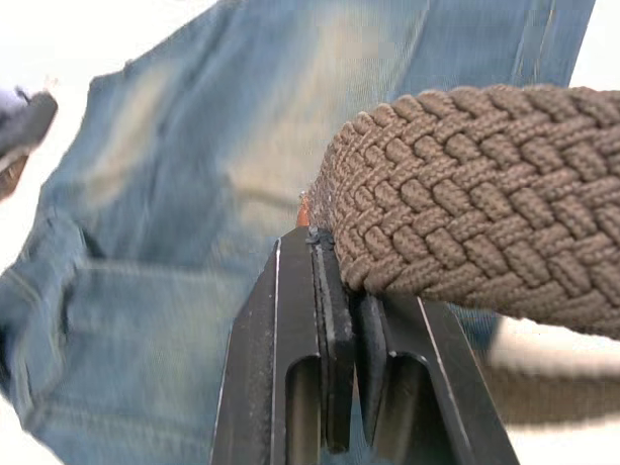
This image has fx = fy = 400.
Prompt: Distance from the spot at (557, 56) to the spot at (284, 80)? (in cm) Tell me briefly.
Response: The distance from the spot at (284, 80) to the spot at (557, 56) is 19.2 cm.

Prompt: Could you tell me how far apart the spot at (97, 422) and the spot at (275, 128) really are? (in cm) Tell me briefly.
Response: A string stretched from the spot at (97, 422) to the spot at (275, 128) would measure 23.5 cm.

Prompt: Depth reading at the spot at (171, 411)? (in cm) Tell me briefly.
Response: The spot at (171, 411) lies at roughly 23.1 cm from the camera.

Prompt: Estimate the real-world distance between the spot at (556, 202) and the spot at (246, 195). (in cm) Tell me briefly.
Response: Between the spot at (556, 202) and the spot at (246, 195), the distance is 23.7 cm.

